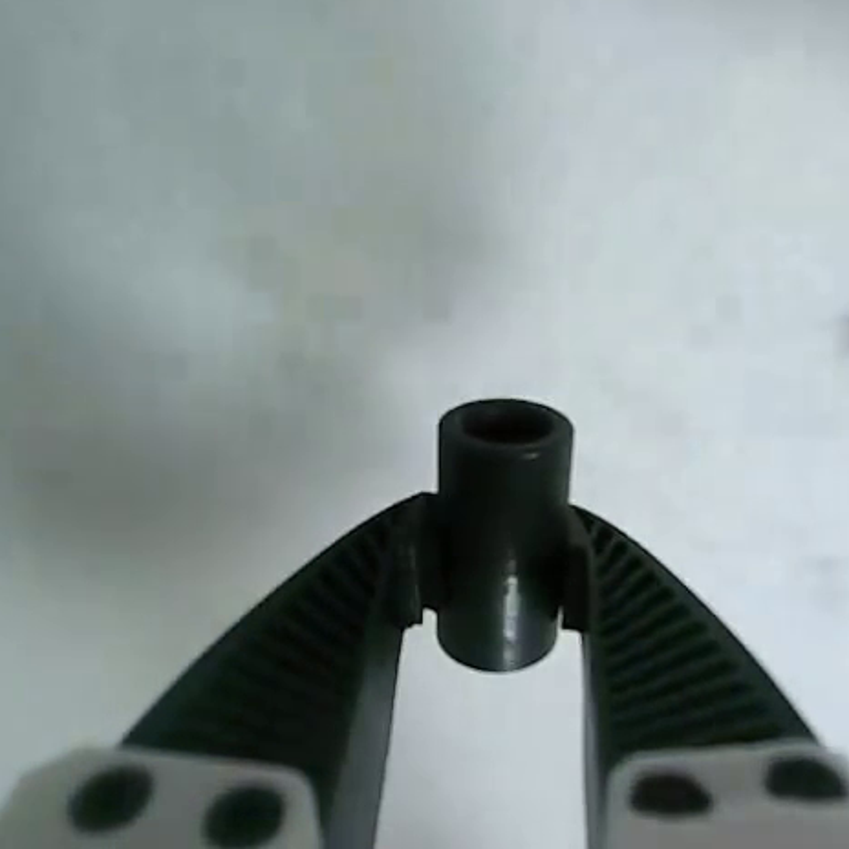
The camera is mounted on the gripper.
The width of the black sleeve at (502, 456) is 2.1 cm.
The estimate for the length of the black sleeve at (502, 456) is 4.1 cm.
